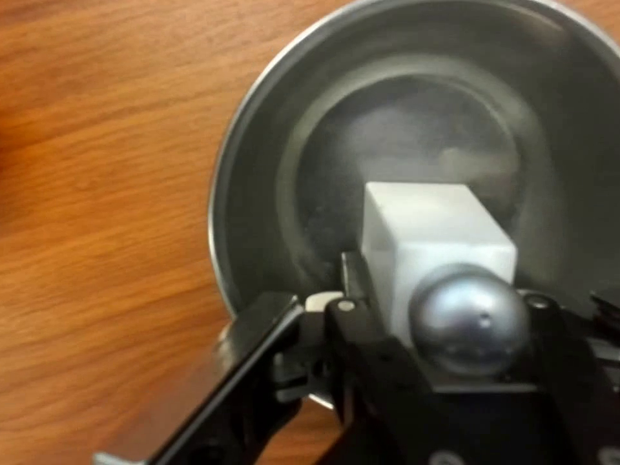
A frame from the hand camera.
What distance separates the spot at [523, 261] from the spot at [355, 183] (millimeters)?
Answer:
69 mm
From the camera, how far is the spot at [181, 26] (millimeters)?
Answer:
175 mm
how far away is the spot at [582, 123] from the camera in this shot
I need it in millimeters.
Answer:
157 mm
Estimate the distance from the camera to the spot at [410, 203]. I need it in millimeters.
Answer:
153 mm
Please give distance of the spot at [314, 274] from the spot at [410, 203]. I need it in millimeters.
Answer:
51 mm
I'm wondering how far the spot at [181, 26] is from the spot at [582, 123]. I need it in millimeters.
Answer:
145 mm
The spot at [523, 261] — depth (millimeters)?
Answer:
171 mm
